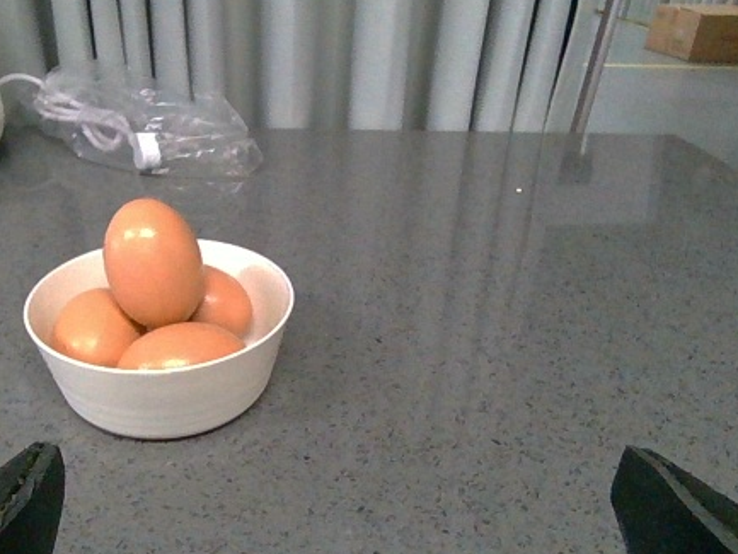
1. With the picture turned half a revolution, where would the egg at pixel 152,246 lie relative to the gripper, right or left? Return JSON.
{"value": "right"}
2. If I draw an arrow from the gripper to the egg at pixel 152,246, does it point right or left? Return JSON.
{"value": "left"}
